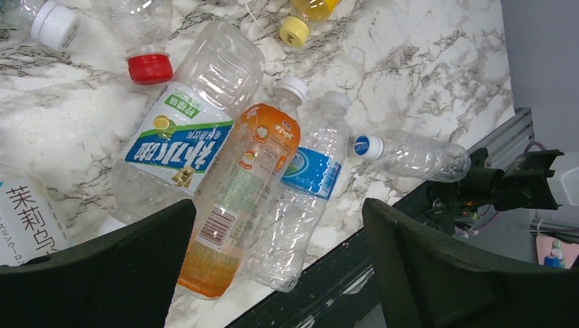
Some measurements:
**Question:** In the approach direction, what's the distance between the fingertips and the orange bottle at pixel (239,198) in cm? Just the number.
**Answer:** 6.3

